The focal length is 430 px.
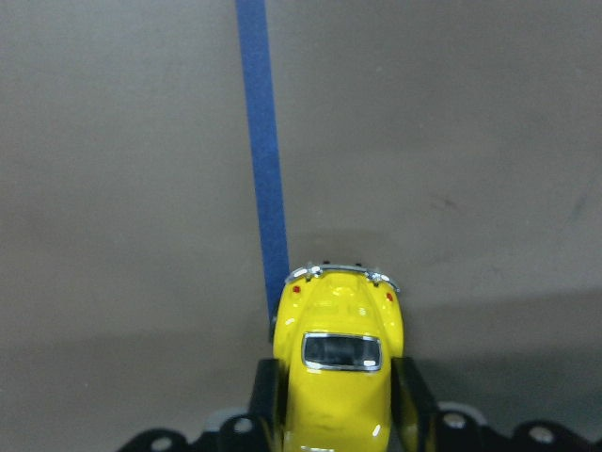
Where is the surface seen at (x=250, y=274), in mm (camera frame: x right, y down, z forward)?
(-22, 20, 170)

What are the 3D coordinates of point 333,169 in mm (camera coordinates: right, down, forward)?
(10, -20, 162)

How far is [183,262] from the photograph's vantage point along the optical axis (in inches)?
6.70

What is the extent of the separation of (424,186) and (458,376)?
0.079 meters

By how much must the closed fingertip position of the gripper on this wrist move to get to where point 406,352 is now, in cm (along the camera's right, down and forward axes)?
(2.9, -0.8, 1.5)

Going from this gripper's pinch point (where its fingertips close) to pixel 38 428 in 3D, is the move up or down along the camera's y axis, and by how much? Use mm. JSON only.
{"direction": "down", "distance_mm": 29}

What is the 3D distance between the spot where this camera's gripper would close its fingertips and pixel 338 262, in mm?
46

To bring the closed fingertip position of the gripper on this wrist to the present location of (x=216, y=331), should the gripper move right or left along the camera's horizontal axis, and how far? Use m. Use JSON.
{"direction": "left", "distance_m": 0.047}

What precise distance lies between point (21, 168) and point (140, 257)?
5.6cm

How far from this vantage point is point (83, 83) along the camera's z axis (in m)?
0.158

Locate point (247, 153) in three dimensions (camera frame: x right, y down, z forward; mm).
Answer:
(-22, -26, 162)

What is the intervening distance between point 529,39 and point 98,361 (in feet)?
0.675

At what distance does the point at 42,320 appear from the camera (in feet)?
0.578

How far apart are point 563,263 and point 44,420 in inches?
8.76

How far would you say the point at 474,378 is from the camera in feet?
0.578

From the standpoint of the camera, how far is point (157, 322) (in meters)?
0.175

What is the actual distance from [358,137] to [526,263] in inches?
3.17

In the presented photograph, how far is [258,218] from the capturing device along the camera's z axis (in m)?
0.166

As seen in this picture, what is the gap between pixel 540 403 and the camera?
0.582ft

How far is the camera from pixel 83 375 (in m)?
0.180

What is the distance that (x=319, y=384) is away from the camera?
138mm
